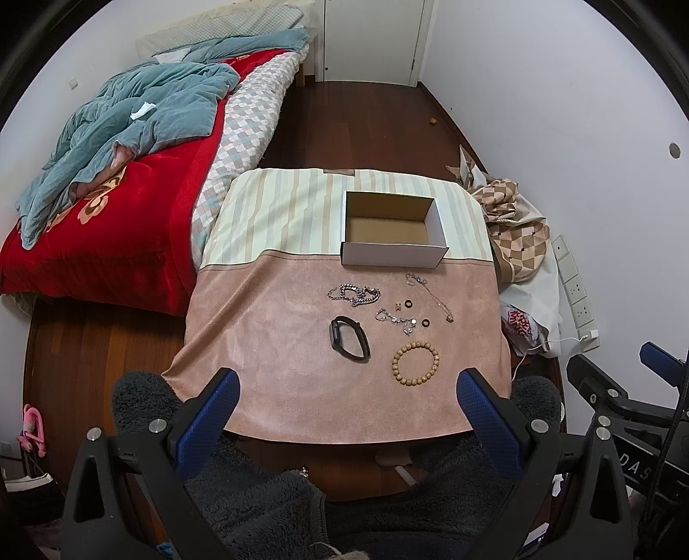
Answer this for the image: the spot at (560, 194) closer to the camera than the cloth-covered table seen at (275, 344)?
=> Nope
